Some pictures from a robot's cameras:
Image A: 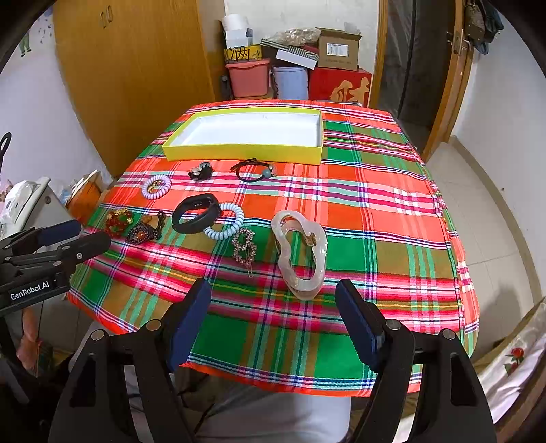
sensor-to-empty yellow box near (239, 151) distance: 31 cm
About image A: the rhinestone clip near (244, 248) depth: 22 cm
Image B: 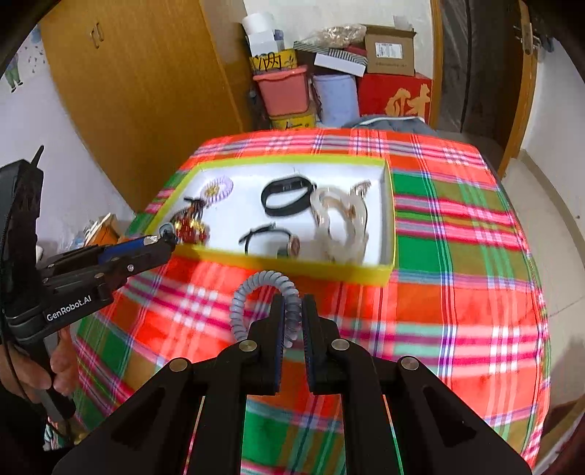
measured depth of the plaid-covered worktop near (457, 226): 20 cm
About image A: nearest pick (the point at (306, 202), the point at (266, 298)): the point at (266, 298)
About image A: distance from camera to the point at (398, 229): 23 cm
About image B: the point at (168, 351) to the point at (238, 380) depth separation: 12 cm
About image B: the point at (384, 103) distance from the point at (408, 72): 22 cm
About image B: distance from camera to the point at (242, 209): 28 cm
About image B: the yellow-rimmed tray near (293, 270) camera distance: 20 cm
